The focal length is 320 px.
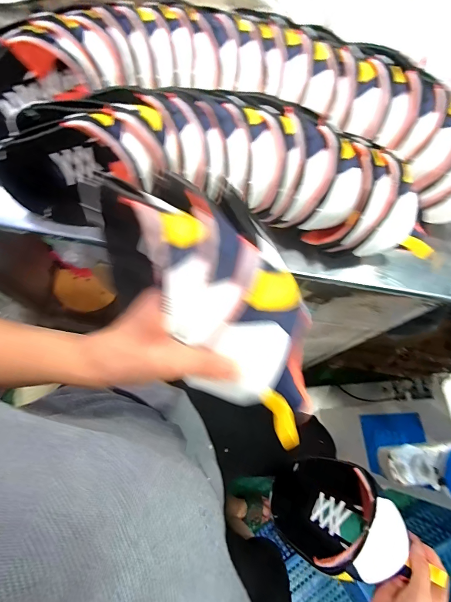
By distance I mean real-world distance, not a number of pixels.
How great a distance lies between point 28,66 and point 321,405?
1130 mm

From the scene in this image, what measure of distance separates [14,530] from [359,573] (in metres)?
0.44

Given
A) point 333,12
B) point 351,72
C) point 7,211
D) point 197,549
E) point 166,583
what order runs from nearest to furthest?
point 166,583
point 197,549
point 351,72
point 333,12
point 7,211

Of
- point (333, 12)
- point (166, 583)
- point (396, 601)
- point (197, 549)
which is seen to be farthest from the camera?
point (333, 12)

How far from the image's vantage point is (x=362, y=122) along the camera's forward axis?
0.47 m

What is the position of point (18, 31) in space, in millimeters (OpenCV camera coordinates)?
(-272, -353, 421)

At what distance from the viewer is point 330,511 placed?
0.52 metres

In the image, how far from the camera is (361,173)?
1.381 feet

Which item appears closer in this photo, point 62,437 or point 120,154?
point 62,437

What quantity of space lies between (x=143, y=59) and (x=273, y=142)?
0.24 metres

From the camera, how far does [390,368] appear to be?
1.23m

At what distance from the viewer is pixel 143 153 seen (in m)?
0.40

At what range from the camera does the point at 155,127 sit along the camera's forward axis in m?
0.40

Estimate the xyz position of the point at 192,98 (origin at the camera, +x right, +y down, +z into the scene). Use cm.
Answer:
(-4.2, -25.9, 41.7)

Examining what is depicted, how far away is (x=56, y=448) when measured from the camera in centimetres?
19.9

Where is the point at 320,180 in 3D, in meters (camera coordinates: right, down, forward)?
(0.120, -0.152, 0.416)

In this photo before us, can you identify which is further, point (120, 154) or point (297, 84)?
point (297, 84)

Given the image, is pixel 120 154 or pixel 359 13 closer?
pixel 120 154

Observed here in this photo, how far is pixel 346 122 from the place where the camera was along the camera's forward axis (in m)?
0.47

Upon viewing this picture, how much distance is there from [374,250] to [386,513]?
1.154ft

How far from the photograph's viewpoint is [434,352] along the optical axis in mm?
1223

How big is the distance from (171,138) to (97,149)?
0.448 ft

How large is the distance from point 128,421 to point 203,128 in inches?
14.53
